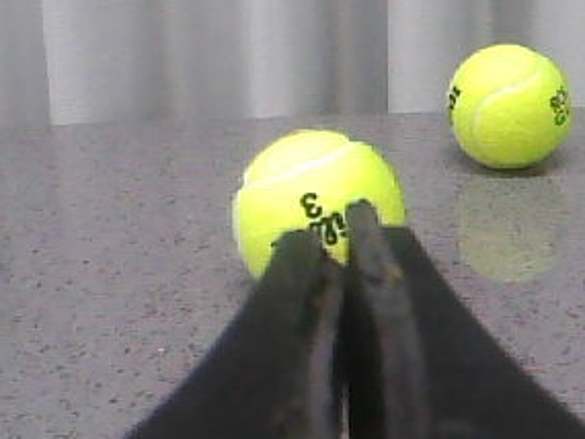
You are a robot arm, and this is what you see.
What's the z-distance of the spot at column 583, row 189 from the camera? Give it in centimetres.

52.0cm.

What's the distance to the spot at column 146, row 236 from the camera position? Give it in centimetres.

49.6cm.

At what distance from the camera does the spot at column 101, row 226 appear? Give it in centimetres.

51.1cm.

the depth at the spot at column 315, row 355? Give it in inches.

3.8in.

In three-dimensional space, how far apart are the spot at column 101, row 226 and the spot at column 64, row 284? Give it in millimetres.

65mm.

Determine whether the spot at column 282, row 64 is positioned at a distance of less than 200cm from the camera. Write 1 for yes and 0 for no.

1

